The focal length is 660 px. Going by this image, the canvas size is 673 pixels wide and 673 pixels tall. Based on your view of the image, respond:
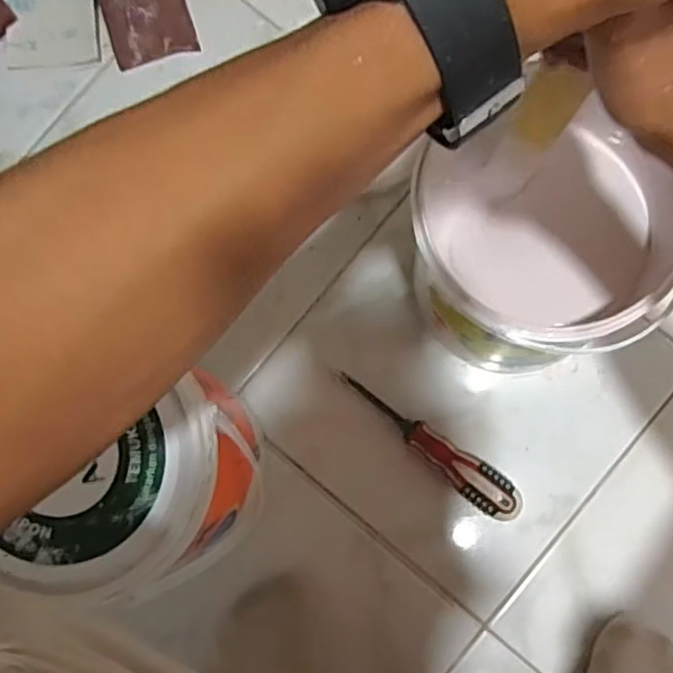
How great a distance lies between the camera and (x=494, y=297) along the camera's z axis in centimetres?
51.5

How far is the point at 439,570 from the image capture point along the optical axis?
0.556 m

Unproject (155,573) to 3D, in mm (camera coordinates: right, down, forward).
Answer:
(-108, 145, 394)

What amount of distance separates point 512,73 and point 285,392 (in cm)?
43.4

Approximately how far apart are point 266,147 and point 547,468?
1.547ft

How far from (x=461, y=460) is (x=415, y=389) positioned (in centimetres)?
7.6

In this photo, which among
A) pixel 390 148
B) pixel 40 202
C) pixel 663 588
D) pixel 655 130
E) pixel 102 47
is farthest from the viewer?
pixel 102 47

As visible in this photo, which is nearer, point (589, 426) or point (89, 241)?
point (89, 241)

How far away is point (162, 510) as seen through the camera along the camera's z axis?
0.398 metres

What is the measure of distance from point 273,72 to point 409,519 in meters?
0.456

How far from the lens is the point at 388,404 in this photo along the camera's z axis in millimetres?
577

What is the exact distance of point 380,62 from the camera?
0.599 ft

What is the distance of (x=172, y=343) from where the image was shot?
0.191 m

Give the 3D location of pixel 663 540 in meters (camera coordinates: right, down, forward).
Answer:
(0.288, 0.180, 0.542)

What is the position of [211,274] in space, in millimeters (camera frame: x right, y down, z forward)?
(-33, -16, 188)

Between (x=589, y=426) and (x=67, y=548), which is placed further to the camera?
(x=589, y=426)

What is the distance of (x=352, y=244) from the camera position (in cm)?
62.3

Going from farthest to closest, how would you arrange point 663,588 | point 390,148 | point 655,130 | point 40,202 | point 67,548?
point 663,588 > point 67,548 > point 655,130 > point 390,148 > point 40,202

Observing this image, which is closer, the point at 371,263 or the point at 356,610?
the point at 356,610

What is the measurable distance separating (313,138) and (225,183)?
2.6cm

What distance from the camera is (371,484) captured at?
57.3cm

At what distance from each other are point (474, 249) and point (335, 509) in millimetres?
252

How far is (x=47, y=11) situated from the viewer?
0.701 meters
